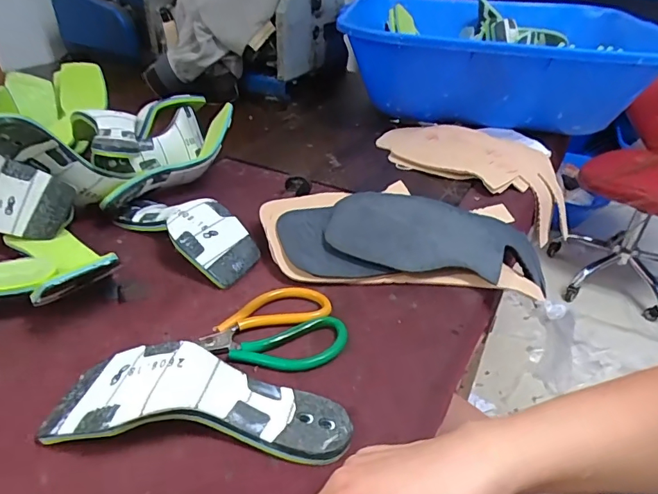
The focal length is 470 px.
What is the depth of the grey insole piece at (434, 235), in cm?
55.4
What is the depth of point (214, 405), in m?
0.34
